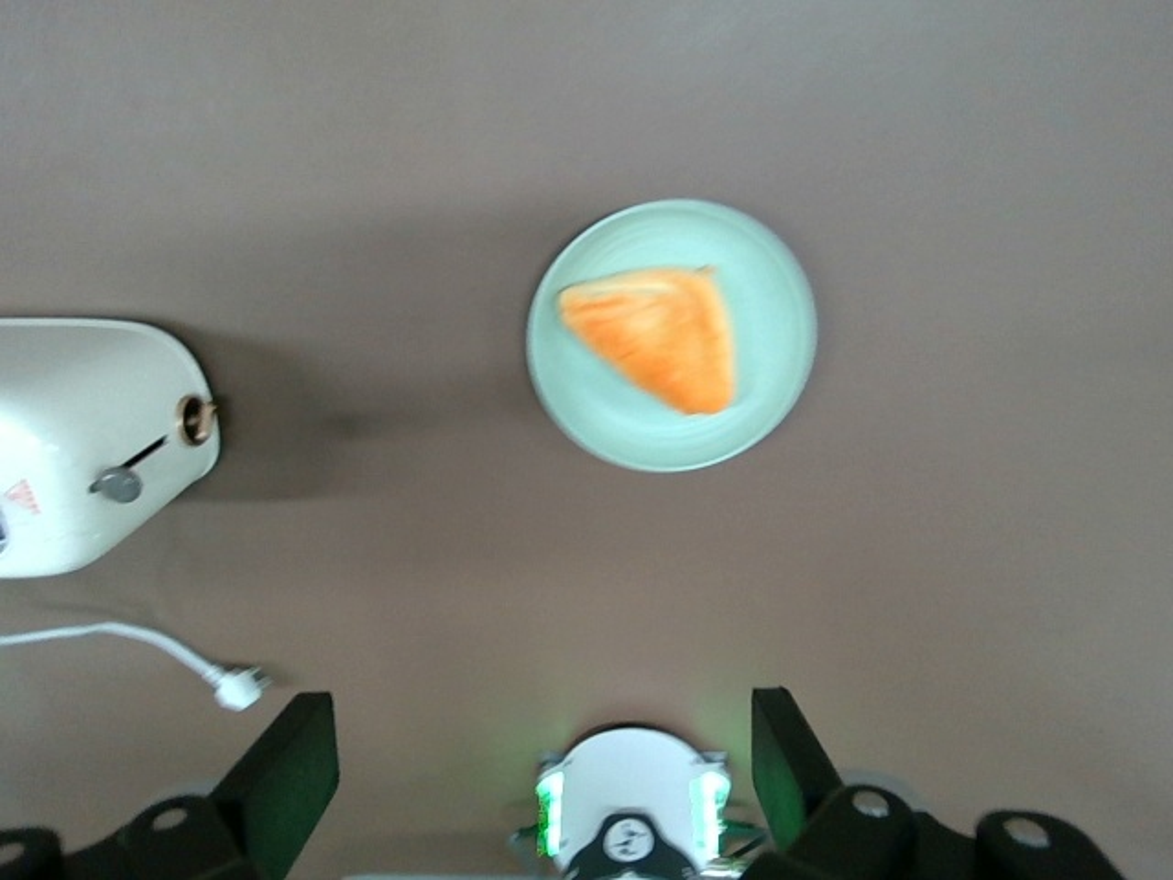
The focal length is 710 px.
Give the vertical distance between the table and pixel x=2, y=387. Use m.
about 0.140 m
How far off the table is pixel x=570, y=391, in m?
about 0.016 m
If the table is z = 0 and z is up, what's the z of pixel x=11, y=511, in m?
about 0.164 m
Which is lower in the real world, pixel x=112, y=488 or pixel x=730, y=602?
pixel x=730, y=602
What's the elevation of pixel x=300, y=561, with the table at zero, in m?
about 0.000 m
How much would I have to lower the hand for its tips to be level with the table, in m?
about 0.394 m
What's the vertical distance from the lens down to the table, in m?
about 0.511 m
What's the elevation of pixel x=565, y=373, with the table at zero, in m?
about 0.015 m
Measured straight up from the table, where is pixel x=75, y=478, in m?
about 0.153 m
